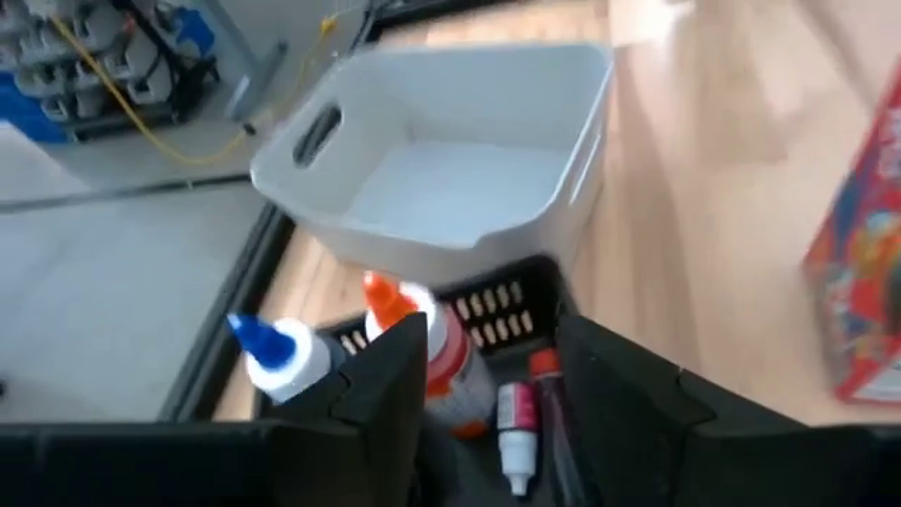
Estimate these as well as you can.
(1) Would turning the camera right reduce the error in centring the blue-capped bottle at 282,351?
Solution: no
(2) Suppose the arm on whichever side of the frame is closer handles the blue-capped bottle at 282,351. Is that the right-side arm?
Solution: no
